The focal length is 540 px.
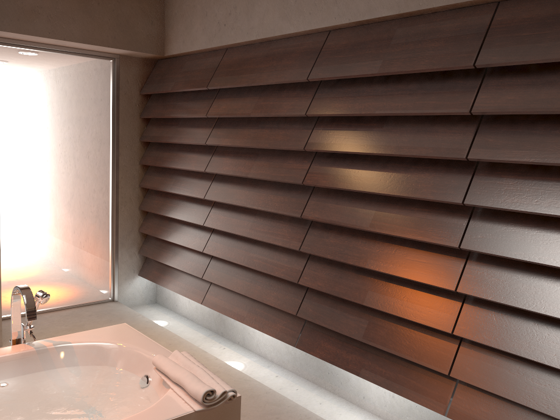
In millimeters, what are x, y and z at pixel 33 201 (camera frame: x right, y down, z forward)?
(-1819, -65, 3983)

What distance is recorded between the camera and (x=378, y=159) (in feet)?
8.86

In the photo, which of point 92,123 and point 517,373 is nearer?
point 517,373

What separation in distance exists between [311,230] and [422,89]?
1.01m

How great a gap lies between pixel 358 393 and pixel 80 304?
2.43 meters

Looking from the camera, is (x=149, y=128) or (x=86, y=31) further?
(x=149, y=128)

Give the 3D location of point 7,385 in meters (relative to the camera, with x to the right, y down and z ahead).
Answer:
(-1.03, 0.66, 2.05)

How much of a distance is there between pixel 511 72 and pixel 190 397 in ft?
5.75

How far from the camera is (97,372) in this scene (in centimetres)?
219

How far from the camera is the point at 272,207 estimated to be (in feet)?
10.6

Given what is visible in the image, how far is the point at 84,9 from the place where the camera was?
378cm

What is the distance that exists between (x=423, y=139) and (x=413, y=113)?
0.13 metres

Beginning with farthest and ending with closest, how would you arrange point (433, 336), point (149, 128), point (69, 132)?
point (149, 128) → point (69, 132) → point (433, 336)

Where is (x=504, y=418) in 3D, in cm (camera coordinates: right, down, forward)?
(92, 86, 223)

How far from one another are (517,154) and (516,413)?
1.05 metres

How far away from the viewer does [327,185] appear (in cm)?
286

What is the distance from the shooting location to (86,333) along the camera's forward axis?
2369 millimetres

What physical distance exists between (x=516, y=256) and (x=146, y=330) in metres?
2.65

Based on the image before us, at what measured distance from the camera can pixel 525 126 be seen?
2133mm

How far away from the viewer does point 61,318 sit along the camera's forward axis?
4022 millimetres

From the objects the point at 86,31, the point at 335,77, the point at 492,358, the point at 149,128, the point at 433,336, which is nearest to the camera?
the point at 492,358

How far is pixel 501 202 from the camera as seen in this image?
7.07 ft

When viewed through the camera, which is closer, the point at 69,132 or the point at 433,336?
the point at 433,336
